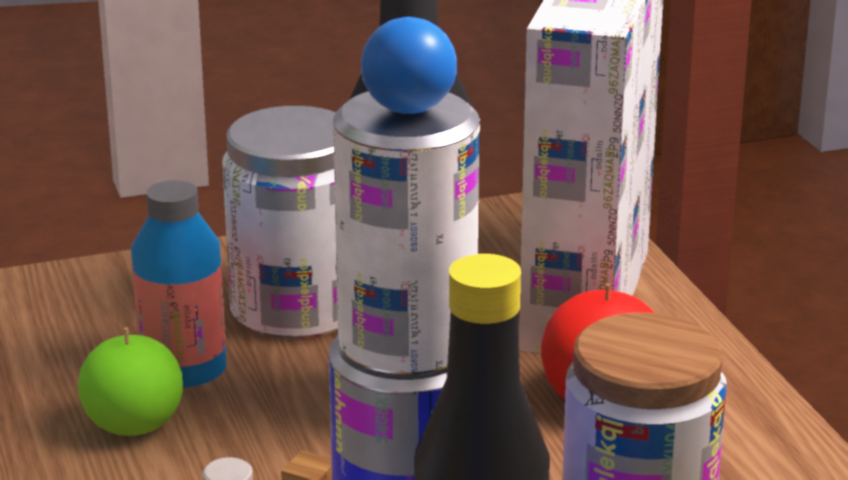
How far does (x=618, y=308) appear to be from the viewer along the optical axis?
1.097m

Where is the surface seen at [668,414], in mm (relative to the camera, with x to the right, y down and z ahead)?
(120, 85, 925)

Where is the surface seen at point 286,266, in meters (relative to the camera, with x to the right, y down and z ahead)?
(-0.085, 0.016, 1.171)

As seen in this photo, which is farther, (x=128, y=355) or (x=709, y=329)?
(x=709, y=329)

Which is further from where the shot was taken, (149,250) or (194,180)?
(194,180)

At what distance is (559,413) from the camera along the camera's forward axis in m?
1.123

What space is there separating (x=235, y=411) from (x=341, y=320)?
258 mm

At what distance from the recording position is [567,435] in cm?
96.4

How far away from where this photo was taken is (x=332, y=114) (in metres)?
1.197

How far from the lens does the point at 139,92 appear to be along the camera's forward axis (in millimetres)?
3384

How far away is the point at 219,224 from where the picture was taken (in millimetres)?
3372

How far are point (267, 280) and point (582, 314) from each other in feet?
0.680

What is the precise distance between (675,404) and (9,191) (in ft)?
8.941

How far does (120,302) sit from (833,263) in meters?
2.188

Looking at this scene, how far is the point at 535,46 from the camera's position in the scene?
1093 millimetres

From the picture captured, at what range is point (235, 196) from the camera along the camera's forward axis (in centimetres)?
116.6
